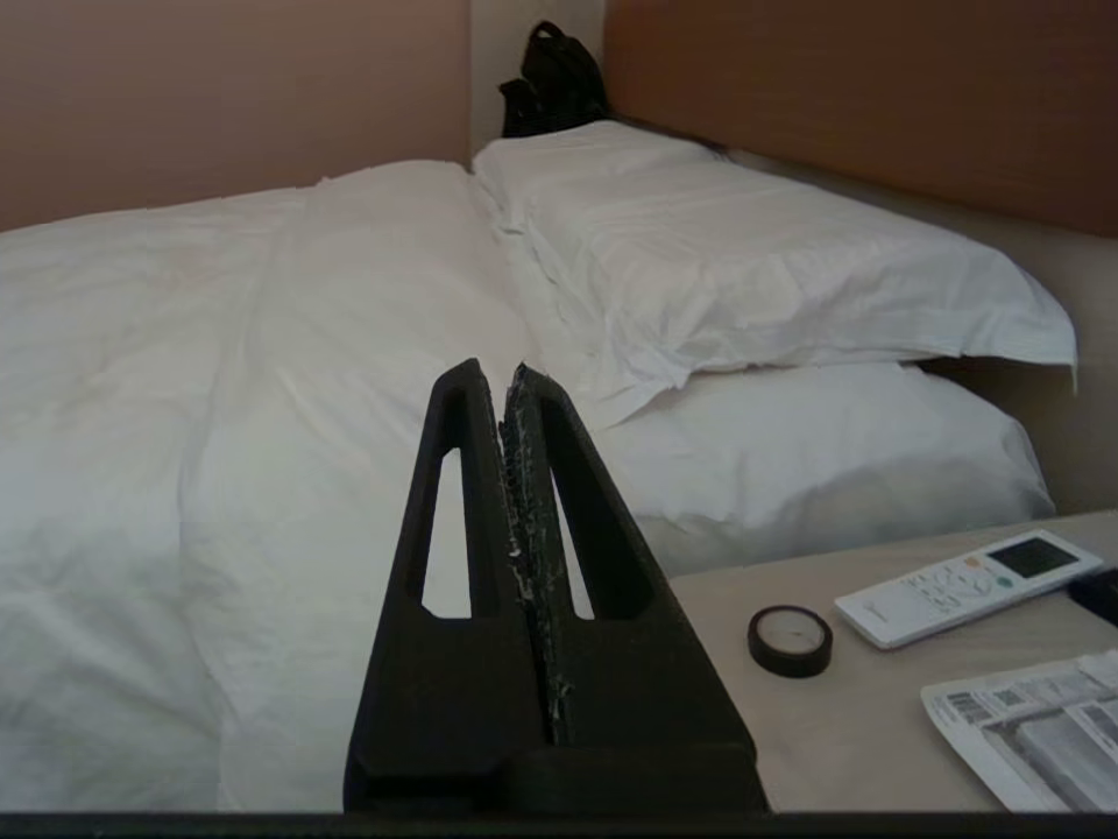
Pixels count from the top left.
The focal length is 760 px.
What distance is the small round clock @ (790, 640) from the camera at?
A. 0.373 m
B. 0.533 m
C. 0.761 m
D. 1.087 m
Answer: B
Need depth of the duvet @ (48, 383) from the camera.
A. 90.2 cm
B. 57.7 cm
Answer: A
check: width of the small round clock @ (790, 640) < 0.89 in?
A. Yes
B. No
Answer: B
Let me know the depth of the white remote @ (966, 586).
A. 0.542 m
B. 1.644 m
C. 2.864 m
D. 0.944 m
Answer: A
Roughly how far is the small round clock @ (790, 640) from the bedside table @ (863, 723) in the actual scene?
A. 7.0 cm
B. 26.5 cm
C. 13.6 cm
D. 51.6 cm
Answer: A
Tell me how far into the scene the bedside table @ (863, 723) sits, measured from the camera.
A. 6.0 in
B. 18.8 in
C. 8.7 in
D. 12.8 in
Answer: B
